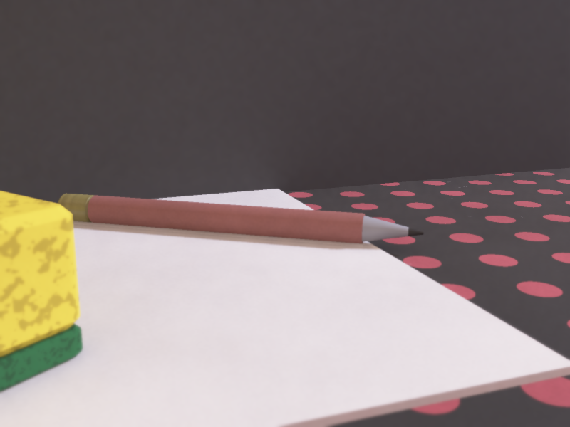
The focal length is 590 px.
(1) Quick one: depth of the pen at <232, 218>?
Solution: Roughly 195mm.
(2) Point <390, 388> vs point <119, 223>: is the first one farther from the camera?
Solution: no
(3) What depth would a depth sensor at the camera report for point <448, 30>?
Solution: Looks like 295mm.
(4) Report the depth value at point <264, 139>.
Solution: 266mm from the camera.
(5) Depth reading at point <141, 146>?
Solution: I'd say 244mm.
